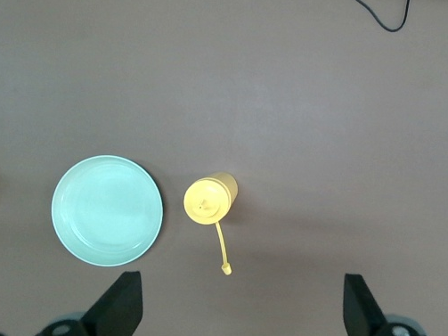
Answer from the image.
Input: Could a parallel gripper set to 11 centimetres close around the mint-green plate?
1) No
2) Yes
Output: 1
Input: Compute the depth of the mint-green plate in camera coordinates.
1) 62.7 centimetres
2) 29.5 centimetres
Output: 1
